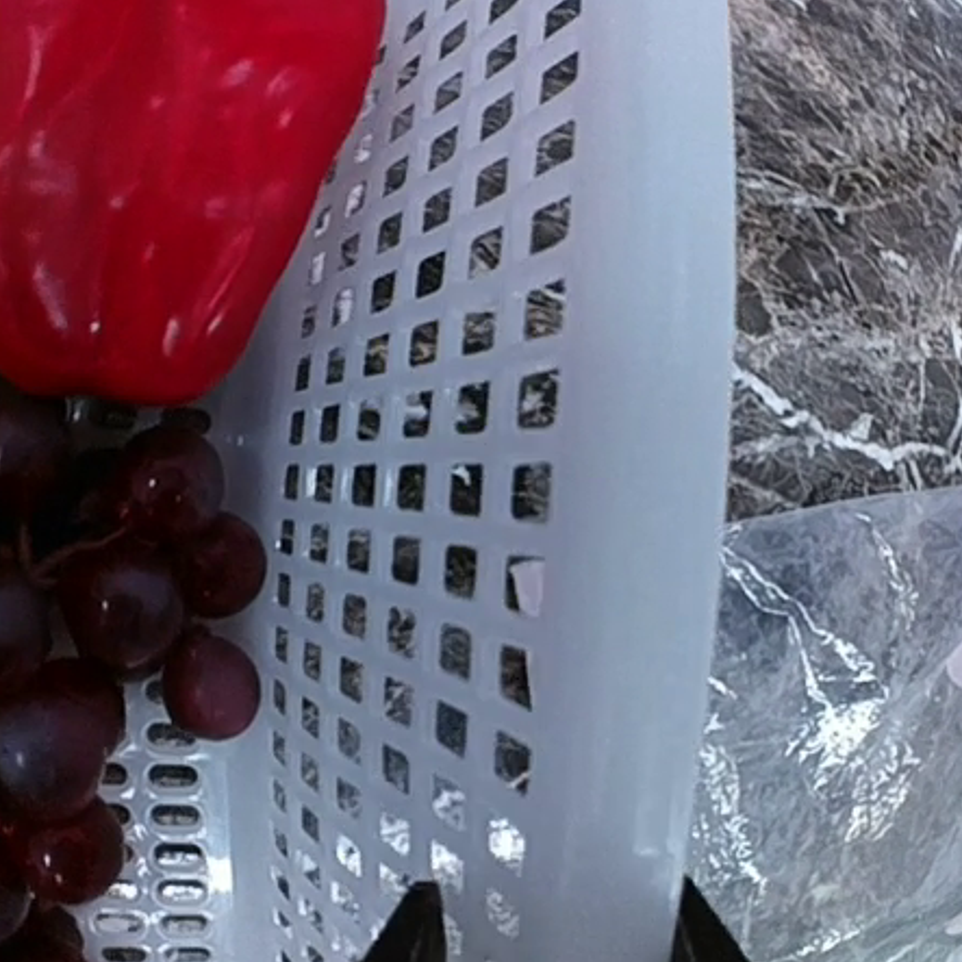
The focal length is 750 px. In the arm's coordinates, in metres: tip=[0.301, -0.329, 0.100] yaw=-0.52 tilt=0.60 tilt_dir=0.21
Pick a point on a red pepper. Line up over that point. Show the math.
Red pepper: pixel (159, 131)
Where the gripper would land: (552, 909)
Offset right in the image ≈ -0.049 m
Offset up in the image ≈ 0.108 m
Image right, in the arm's axes = (cos(yaw), sin(yaw)) = (cos(-0.52), sin(-0.52)) = (0.868, -0.497)
Image up, in the arm's axes = (-sin(yaw), cos(yaw)) = (0.497, 0.868)
Move = offset right × image right + offset up × image up = -0.049 × (0.868, -0.497) + 0.108 × (0.497, 0.868) = (0.011, 0.118) m
Goal = tip + move = (0.301, -0.329) + (0.011, 0.118) = (0.312, -0.211) m
Length of the move = √(0.011² + 0.118²) = 0.119 m
Lined up to begin with (within 0.02 m)? 0.119 ≥ 0.02, so no
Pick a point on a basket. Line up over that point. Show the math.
Basket: pixel (470, 424)
Where the gripper would land: (552, 909)
Offset right in the image ≈ -0.009 m
Offset up in the image ≈ 0.065 m
Image right, in the arm's axes = (cos(yaw), sin(yaw)) = (cos(-0.52), sin(-0.52)) = (0.868, -0.497)
Image up, in the arm's axes = (-sin(yaw), cos(yaw)) = (0.497, 0.868)
Move = offset right × image right + offset up × image up = -0.009 × (0.868, -0.497) + 0.065 × (0.497, 0.868) = (0.024, 0.061) m
Goal = tip + move = (0.301, -0.329) + (0.024, 0.061) = (0.325, -0.268) m
Length of the move = √(0.024² + 0.061²) = 0.066 m
Lined up to begin with (within 0.02 m)? 0.066 ≥ 0.02, so no
